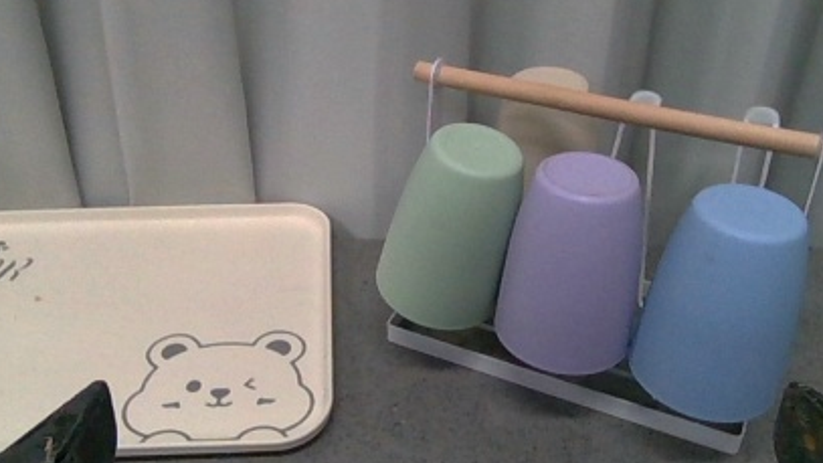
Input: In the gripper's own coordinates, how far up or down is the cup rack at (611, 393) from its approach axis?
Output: 10.2 in down
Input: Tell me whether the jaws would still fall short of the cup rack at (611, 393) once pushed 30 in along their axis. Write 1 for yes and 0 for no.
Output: 0
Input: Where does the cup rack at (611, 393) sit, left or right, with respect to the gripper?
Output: right
